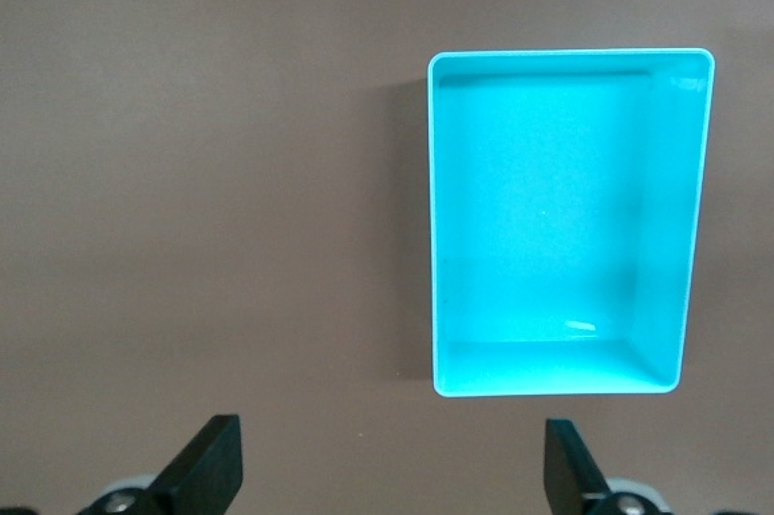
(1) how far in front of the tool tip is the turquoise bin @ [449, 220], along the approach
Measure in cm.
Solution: Around 40.6 cm forward.
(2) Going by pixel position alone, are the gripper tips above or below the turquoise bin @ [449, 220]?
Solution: In the photo, the gripper tips are below the turquoise bin @ [449, 220].
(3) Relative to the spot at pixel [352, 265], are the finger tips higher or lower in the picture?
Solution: In the picture, the finger tips appear lower than the spot at pixel [352, 265].
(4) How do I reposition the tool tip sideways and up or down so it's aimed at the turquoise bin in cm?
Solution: Shift 3.4 cm right and 3.6 cm up.
